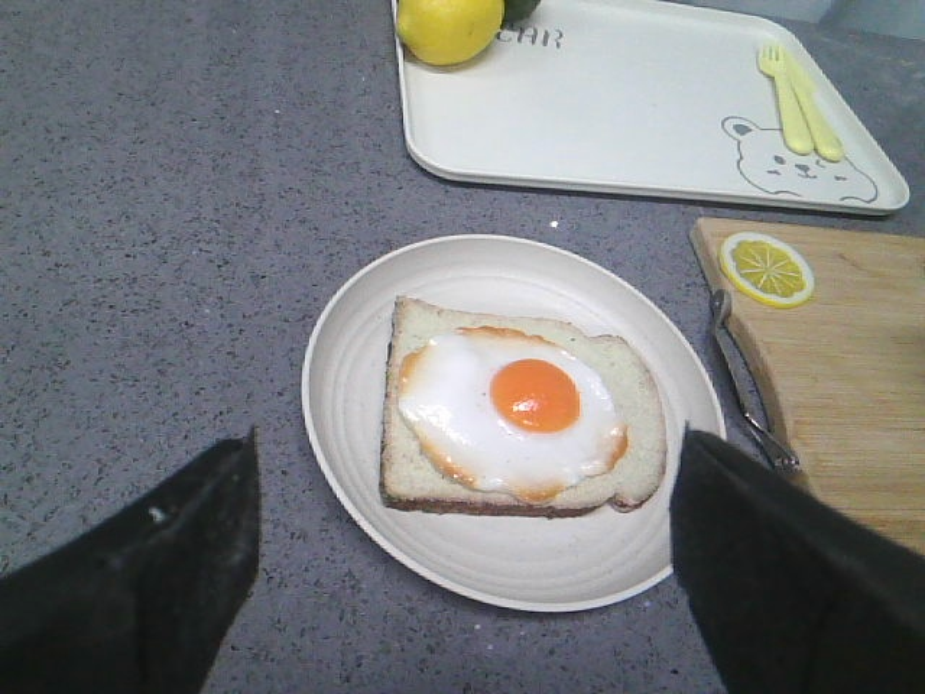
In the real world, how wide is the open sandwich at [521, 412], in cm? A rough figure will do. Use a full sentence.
The open sandwich at [521, 412] has a width of 13 centimetres.
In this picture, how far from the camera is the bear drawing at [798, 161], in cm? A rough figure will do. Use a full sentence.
Seen from the camera, the bear drawing at [798, 161] lies at a depth of 54 centimetres.
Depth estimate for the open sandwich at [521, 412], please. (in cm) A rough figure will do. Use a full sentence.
The range from the camera to the open sandwich at [521, 412] is 32 centimetres.
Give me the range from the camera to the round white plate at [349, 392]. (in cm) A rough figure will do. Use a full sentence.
The estimated depth of the round white plate at [349, 392] from the camera is 33 centimetres.
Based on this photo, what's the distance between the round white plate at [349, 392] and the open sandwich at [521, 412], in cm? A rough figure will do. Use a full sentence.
The direct distance between the round white plate at [349, 392] and the open sandwich at [521, 412] works out to 8 centimetres.
